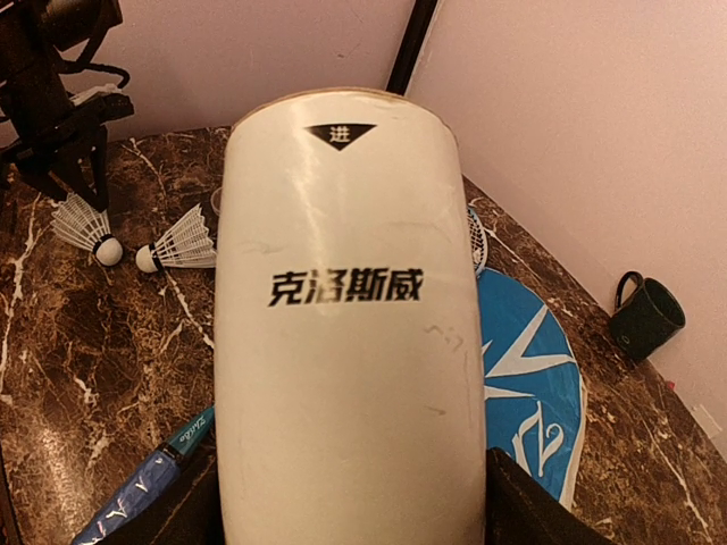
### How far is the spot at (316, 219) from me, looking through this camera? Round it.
6 centimeters

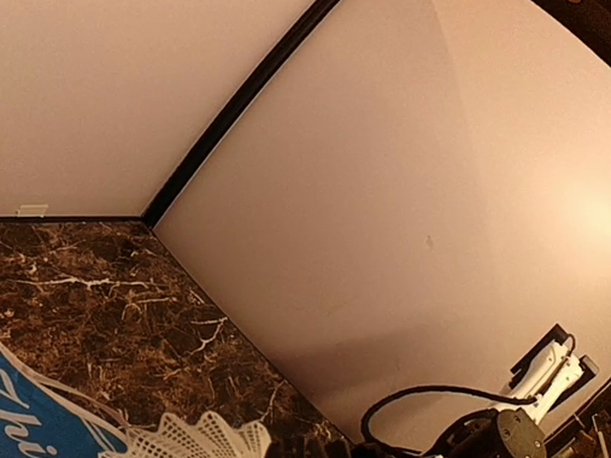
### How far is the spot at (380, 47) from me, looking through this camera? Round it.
81 centimeters

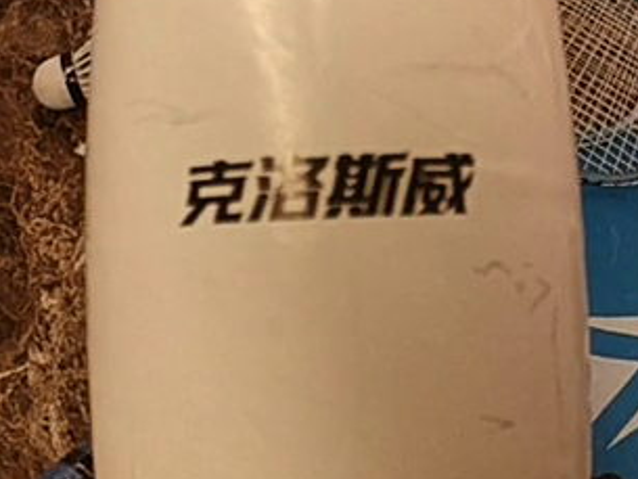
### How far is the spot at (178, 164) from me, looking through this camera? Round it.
6 centimeters

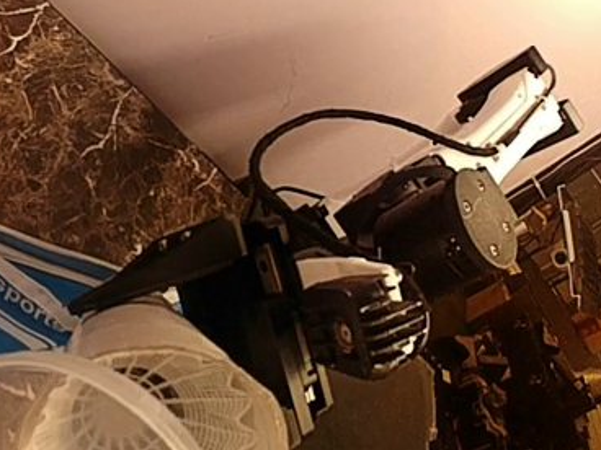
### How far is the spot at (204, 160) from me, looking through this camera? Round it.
80 centimeters

